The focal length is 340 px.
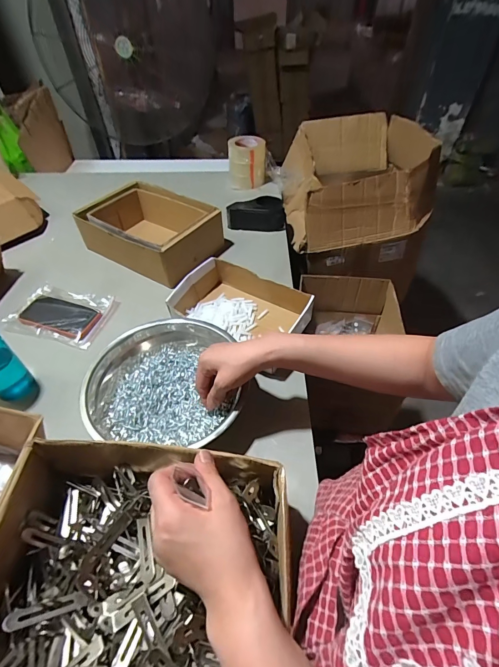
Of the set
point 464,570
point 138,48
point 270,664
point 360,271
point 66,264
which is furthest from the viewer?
point 138,48

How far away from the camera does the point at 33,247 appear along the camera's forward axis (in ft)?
2.855

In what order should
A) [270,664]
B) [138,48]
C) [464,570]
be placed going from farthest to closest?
[138,48], [270,664], [464,570]

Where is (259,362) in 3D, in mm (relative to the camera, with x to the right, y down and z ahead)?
(13, 38, 451)

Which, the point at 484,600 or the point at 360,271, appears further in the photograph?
the point at 360,271

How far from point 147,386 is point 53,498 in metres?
0.193

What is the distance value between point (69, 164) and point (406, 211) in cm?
125.9

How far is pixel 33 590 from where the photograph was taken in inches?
14.50

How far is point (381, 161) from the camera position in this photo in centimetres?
119.6

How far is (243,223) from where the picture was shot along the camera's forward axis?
0.894 metres

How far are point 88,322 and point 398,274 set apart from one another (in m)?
1.730

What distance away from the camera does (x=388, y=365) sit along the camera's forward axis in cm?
43.0

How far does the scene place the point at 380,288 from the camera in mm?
881

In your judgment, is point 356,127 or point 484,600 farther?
point 356,127

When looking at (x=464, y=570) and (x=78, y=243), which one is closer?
(x=464, y=570)

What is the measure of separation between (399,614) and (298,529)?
0.291m

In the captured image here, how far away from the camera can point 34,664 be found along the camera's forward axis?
12.99 inches

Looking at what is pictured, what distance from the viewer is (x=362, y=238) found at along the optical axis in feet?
3.041

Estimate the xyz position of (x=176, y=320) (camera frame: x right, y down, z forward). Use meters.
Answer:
(-0.128, -0.023, 0.602)

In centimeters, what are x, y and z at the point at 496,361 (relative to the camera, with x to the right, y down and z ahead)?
(16.5, 1.9, 22.7)

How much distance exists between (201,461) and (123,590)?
0.175 m

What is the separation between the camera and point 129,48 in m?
1.310

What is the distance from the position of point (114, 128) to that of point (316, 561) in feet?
7.633
